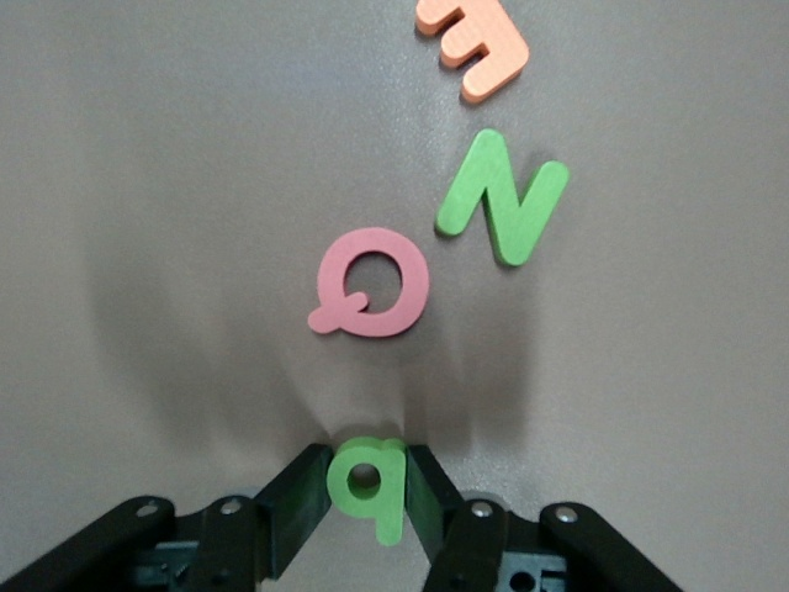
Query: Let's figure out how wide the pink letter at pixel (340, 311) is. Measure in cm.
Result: 3.2
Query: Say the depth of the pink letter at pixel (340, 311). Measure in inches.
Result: 5.5
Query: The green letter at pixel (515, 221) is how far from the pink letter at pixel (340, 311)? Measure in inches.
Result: 2.2
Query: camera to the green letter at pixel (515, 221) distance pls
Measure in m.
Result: 0.138
